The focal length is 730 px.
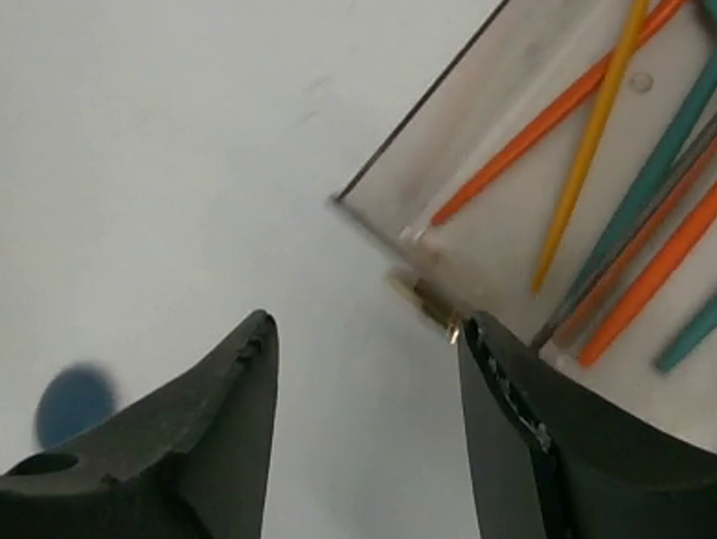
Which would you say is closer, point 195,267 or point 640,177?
point 640,177

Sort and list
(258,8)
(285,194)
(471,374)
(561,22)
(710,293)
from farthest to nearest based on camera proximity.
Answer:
(258,8)
(285,194)
(561,22)
(710,293)
(471,374)

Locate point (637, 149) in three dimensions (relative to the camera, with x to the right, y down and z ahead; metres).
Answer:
(0.104, -0.045, 0.265)

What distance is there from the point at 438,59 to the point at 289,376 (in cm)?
14.5

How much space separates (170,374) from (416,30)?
180mm

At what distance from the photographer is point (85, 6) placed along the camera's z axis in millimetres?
370

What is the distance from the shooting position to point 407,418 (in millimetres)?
274

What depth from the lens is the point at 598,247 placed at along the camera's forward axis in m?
0.26

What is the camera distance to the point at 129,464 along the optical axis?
0.250ft

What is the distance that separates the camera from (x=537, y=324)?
0.869 feet

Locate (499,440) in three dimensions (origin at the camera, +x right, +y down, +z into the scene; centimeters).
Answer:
(2.0, 2.4, 10.4)

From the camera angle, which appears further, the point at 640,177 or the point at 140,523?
the point at 640,177

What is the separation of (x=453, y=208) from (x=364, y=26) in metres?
0.10

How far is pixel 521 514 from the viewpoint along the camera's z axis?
90mm

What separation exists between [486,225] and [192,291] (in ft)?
0.42

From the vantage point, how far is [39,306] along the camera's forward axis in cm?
33.8

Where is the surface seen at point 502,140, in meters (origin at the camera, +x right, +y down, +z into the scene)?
(0.057, -0.051, 0.283)

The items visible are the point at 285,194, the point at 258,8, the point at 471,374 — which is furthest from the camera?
the point at 258,8

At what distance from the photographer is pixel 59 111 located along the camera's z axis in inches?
14.17

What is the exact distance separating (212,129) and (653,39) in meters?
0.19

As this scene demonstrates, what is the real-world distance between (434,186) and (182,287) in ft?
0.39

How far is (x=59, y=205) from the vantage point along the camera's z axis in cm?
34.7
